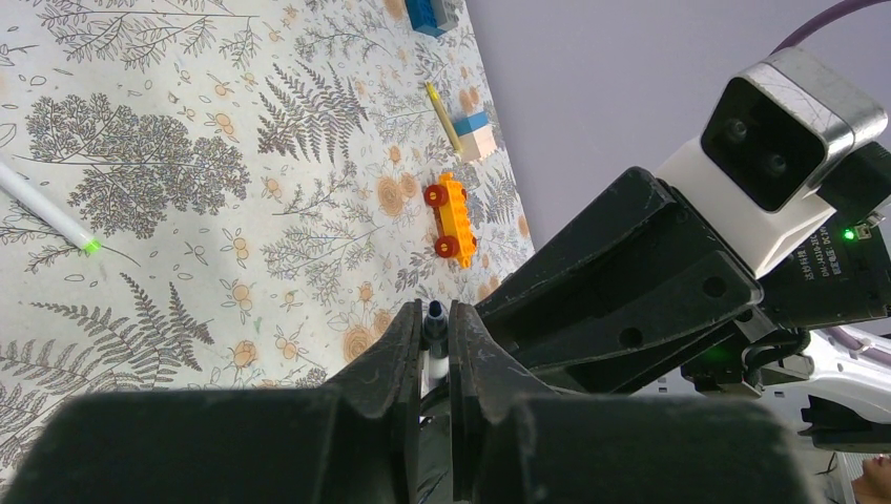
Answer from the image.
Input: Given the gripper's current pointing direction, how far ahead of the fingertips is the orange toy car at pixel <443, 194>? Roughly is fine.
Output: 33 centimetres more.
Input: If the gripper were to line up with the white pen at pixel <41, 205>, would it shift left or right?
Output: Left.
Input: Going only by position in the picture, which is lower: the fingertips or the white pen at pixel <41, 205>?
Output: The fingertips are lower in the picture.
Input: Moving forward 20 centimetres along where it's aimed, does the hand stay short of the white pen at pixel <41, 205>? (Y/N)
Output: N
